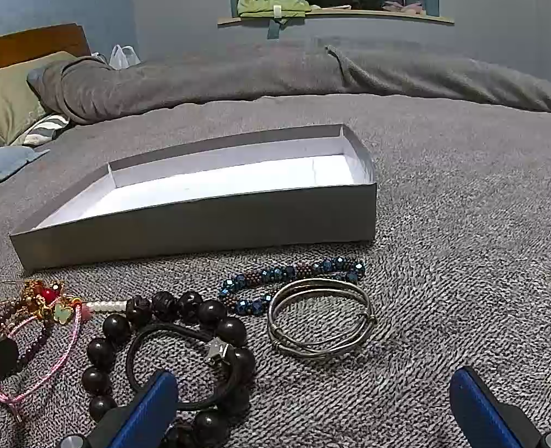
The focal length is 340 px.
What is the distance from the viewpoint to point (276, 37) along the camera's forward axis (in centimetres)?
212.6

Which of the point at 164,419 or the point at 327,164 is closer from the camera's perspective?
the point at 164,419

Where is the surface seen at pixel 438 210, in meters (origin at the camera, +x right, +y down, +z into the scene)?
(0.118, -0.013, 0.227)

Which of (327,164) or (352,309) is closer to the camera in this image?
(352,309)

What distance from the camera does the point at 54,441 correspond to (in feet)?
0.367

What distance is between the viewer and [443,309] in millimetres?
144

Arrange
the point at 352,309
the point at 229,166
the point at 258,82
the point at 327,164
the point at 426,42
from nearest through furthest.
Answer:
the point at 352,309 < the point at 327,164 < the point at 229,166 < the point at 258,82 < the point at 426,42

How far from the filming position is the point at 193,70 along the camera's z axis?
0.937 m

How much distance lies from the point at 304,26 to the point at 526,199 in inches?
90.41

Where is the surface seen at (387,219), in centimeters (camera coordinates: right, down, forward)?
(7.7, -0.4, 22.3)

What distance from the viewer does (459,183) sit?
0.876 ft

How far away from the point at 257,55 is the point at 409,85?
0.446 meters

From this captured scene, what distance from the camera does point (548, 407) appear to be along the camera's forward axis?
94mm

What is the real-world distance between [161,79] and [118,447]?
41.26 inches

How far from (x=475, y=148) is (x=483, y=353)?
32.9cm

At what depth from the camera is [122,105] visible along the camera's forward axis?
949mm

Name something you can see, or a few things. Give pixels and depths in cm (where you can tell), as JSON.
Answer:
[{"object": "shallow grey box", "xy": [205, 233], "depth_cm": 20.7}, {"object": "blue bead bracelet", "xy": [293, 277]}, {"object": "large dark bead bracelet", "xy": [172, 359]}]

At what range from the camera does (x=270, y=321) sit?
0.493 feet
